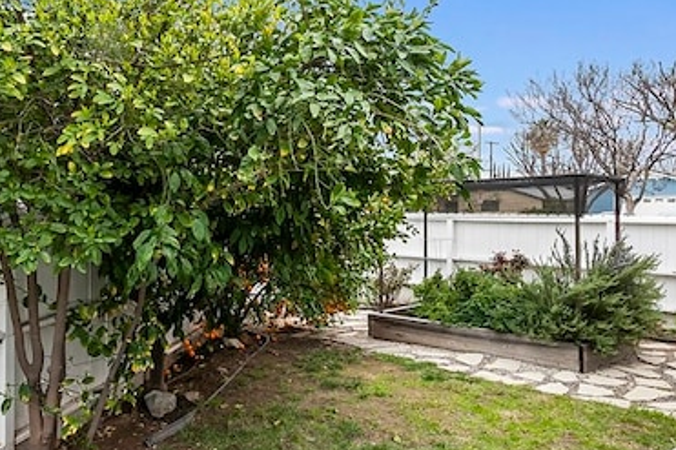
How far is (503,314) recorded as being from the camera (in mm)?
6925

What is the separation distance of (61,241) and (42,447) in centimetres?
125

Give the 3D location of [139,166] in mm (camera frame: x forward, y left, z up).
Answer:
(2692, 864, 255)

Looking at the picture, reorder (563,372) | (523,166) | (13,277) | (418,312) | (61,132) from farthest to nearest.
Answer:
(523,166)
(418,312)
(563,372)
(13,277)
(61,132)

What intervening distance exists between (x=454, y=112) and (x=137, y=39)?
1312mm

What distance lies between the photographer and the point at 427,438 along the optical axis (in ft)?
13.6

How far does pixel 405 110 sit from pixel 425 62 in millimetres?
242

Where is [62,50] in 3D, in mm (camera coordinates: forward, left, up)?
(2311, 1036, 661)

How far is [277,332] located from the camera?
693 cm

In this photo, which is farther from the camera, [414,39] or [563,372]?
[563,372]

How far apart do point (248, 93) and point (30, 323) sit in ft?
5.36

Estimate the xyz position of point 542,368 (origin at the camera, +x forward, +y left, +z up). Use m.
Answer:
(6.29, -1.89, -1.36)

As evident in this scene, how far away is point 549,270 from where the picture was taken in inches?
272

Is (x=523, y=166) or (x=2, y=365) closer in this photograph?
(x=2, y=365)

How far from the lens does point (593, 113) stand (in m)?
22.9

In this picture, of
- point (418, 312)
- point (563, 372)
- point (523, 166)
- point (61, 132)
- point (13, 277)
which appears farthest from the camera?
point (523, 166)

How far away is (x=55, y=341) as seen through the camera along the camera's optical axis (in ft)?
9.82

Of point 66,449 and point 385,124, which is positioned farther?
point 66,449

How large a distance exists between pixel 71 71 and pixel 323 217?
59.9 inches

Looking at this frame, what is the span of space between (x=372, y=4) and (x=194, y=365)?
11.6 ft

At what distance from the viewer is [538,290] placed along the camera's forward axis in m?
6.77

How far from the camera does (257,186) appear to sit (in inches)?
104

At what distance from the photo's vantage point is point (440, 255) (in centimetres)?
1003
